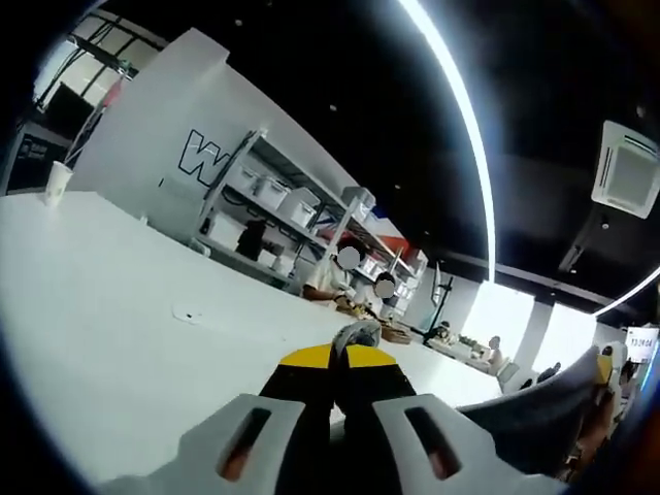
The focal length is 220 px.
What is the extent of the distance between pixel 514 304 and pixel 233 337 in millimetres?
6191

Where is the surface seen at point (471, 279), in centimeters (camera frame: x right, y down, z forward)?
(364.1, 84.8, 488.1)

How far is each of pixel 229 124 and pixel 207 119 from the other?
0.951ft

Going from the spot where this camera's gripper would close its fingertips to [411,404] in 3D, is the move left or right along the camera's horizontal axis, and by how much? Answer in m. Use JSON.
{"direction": "right", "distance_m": 0.027}

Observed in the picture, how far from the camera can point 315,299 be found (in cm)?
156.6

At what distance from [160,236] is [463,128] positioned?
2.65 meters

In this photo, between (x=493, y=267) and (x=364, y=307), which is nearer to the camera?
(x=364, y=307)

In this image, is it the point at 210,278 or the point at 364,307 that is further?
the point at 364,307

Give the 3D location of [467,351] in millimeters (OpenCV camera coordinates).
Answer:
(2017, 1554, 2559)

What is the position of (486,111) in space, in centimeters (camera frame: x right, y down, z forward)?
(152.4, -135.5, 145.4)

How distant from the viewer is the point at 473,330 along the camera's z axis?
431.1 cm

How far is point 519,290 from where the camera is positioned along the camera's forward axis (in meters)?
4.08

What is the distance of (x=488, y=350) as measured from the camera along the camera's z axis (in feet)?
8.90

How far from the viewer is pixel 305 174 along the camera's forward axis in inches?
92.39

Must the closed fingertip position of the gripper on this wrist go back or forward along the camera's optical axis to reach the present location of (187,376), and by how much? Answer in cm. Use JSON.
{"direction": "forward", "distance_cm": 4.0}

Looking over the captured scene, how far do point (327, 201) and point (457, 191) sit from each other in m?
1.91

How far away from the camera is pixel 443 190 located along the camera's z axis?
2894mm

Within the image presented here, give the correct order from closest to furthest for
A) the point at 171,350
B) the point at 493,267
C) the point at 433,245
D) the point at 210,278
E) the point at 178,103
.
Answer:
1. the point at 171,350
2. the point at 210,278
3. the point at 178,103
4. the point at 493,267
5. the point at 433,245

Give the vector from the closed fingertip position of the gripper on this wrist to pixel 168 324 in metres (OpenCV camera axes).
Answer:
(-0.233, 0.059, 0.108)

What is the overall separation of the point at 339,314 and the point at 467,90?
6.375ft

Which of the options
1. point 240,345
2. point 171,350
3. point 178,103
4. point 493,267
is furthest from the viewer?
point 493,267

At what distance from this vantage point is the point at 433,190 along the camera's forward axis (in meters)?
3.01

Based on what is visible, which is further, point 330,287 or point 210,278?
point 330,287

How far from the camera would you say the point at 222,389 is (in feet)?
0.60

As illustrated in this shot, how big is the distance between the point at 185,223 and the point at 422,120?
8.703 feet

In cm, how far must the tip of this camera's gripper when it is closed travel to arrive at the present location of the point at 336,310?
143.5

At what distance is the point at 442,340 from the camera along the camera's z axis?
3.19 meters
